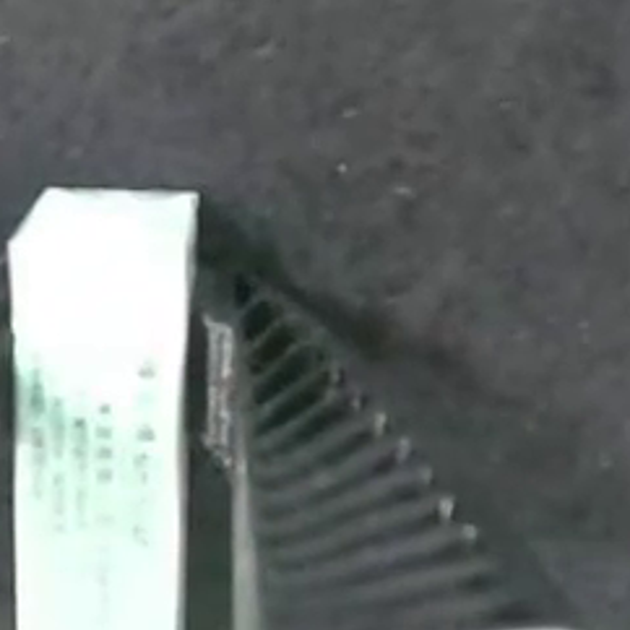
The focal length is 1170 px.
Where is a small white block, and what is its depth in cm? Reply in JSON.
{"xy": [97, 521], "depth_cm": 12.2}
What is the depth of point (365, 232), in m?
0.120
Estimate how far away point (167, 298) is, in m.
0.114
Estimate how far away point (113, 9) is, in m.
0.117
